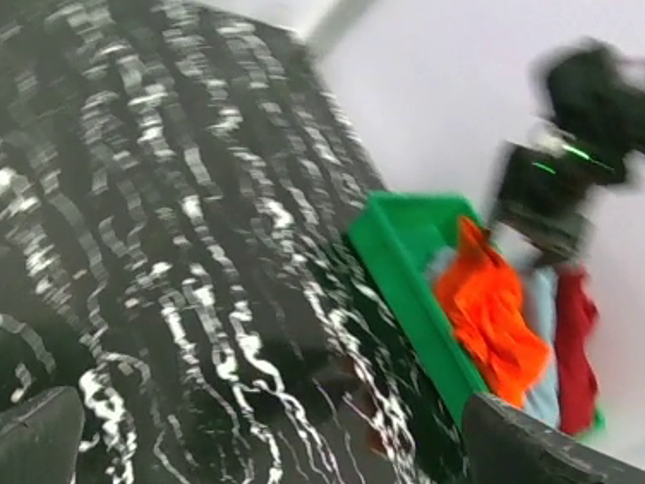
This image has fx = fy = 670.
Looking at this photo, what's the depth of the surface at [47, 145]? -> roughly 602mm
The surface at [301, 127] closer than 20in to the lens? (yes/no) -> no
